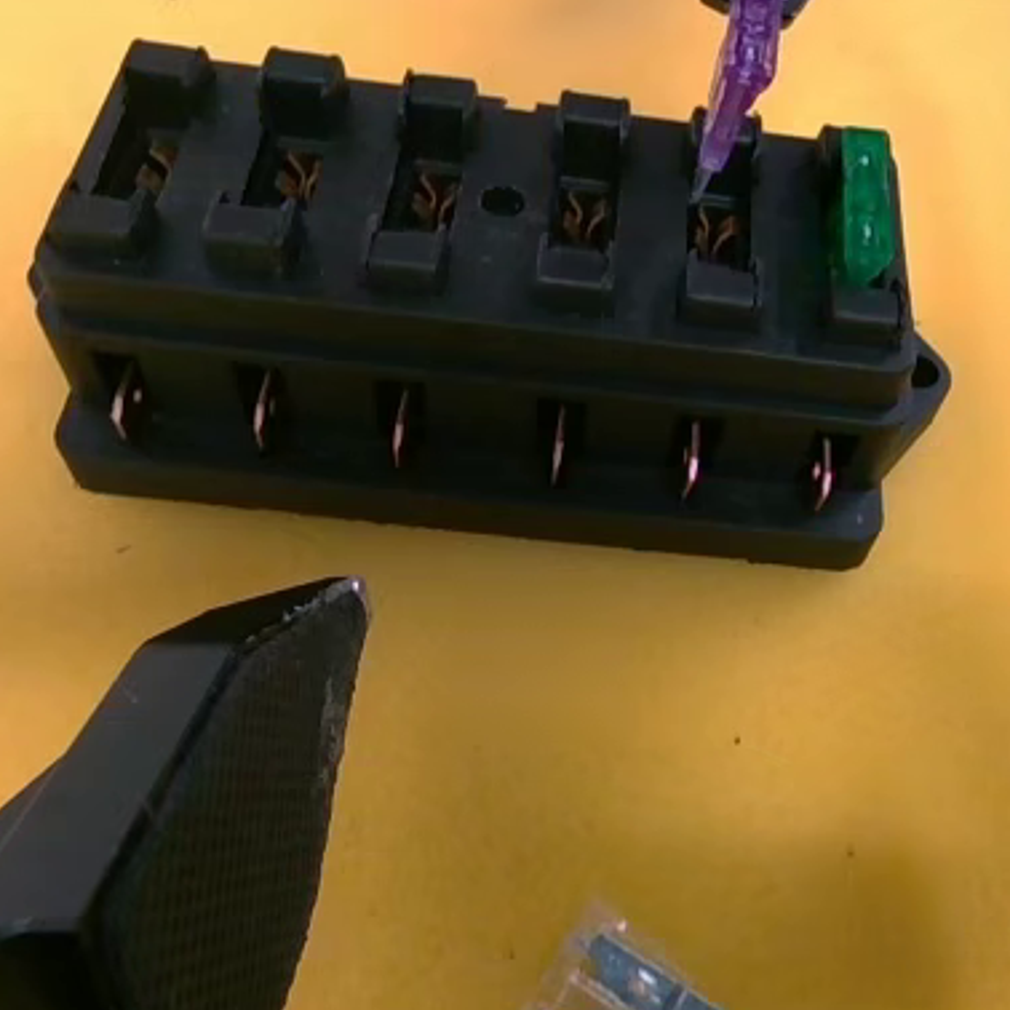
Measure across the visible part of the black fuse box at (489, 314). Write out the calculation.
Real size ≈ 5.1 cm
Opposite edges: (467, 528), (512, 108)
Size in pixels = √((512 − 467)² + (528 − 108)²) = 422 px
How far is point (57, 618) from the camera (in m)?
0.12
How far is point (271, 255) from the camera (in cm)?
11.0
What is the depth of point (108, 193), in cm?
11.6
